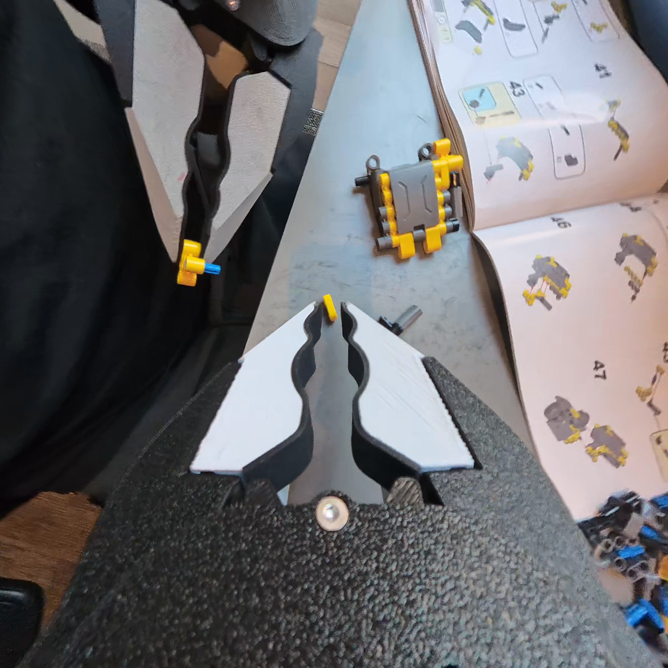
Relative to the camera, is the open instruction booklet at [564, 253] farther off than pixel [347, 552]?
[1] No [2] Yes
[2]
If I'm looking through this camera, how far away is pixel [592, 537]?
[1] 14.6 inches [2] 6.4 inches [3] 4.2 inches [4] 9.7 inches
[2]
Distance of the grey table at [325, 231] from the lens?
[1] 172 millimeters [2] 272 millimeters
[1]
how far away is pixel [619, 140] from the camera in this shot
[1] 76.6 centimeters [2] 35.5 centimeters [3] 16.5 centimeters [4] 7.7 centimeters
[3]
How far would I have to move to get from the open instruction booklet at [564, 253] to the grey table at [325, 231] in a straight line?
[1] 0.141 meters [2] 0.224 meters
[1]
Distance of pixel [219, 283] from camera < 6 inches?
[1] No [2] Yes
[1]
